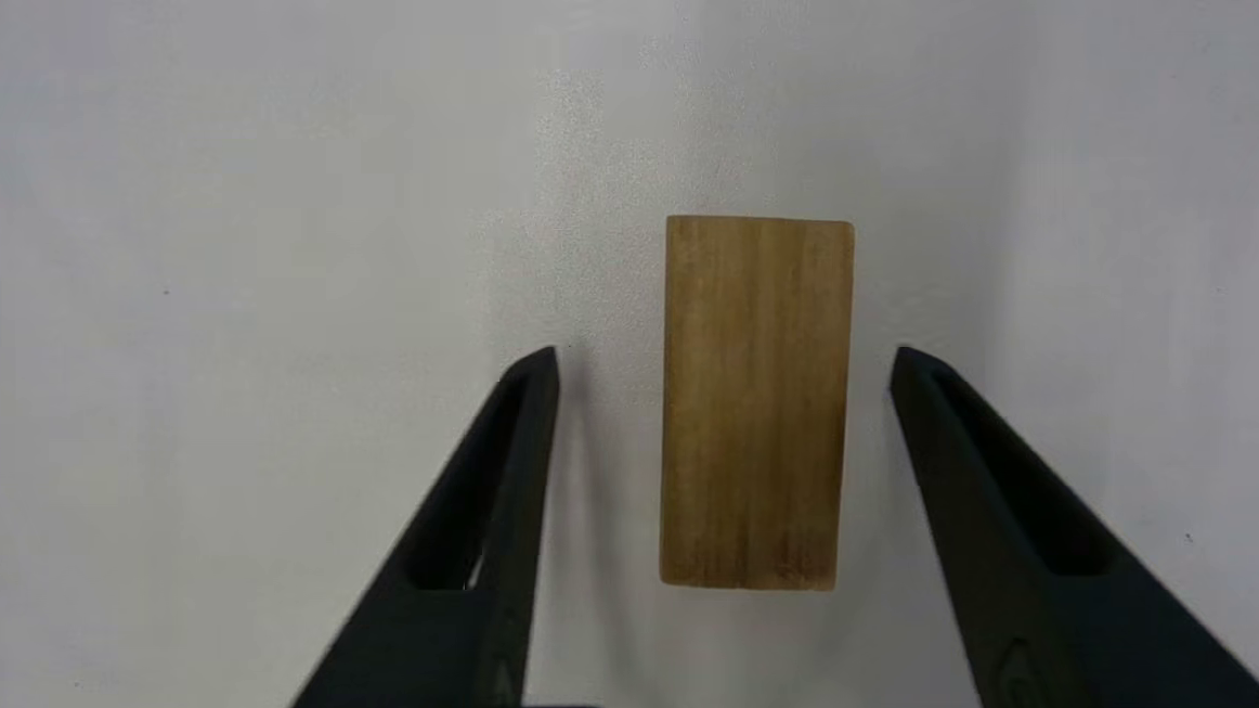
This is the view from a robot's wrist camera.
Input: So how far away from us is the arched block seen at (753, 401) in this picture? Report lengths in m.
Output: 0.106 metres
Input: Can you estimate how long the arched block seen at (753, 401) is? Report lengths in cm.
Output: 5.6 centimetres
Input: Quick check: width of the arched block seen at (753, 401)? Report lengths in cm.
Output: 2.8 centimetres
